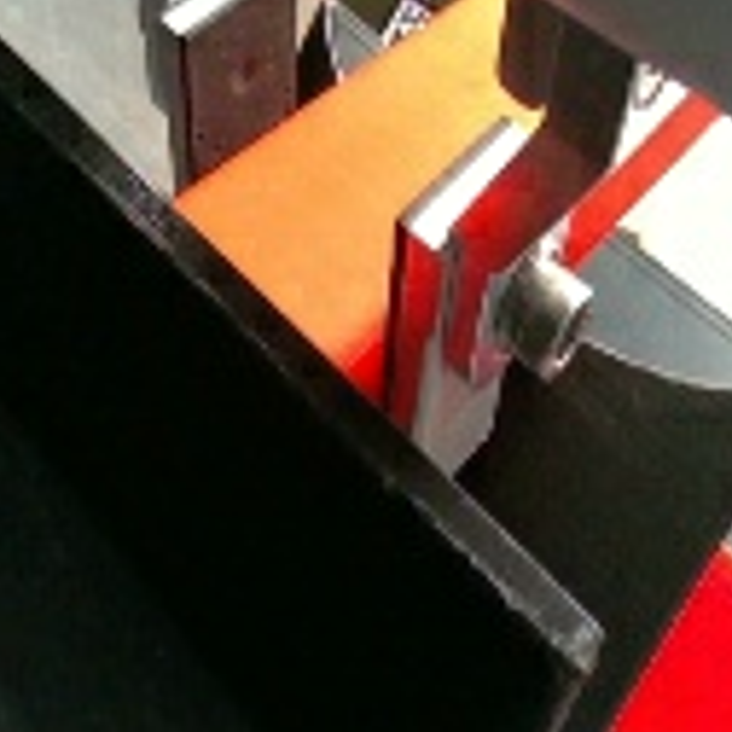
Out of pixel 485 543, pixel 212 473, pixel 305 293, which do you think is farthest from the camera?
pixel 305 293

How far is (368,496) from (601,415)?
0.100 m

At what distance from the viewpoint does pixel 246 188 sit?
0.451 feet

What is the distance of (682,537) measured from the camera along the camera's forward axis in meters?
0.169

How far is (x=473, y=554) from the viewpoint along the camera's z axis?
3.23 inches

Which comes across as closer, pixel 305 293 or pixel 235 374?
pixel 235 374

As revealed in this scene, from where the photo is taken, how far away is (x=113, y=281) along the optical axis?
0.353 ft

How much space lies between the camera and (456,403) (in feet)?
0.421

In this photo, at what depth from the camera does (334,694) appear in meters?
0.101

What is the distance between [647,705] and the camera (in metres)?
0.242

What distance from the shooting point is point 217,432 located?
0.333 ft

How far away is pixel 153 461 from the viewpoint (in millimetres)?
113

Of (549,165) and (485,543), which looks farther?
(549,165)

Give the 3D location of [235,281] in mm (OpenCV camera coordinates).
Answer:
(-14, -7, 99)

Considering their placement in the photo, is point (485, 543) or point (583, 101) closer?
point (485, 543)

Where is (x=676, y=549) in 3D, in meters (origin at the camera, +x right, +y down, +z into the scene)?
(0.057, 0.025, 0.169)

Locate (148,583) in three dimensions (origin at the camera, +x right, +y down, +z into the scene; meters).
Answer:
(-0.031, 0.023, 0.124)

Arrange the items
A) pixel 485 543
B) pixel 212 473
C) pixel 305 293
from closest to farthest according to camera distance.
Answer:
pixel 485 543
pixel 212 473
pixel 305 293

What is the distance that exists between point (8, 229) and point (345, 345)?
4.7 centimetres

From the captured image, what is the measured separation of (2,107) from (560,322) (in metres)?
0.072

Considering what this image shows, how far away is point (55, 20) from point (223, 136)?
286 mm

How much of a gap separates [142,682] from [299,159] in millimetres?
66
